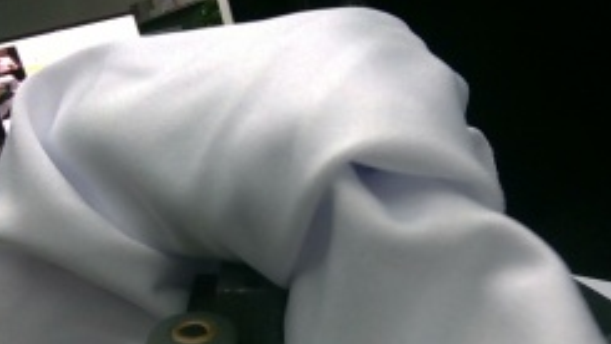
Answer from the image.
estimated depth of pixel (88, 300): 94 millimetres.
deeper object, pixel (13, 307) vs pixel (539, 325): Pixel (13, 307).
farther from camera (pixel (78, 11) vs pixel (143, 173)): Pixel (78, 11).
pixel (78, 11) ↔ pixel (377, 248) distance: 7563 millimetres.
pixel (430, 282) depth (from camera): 69 millimetres.
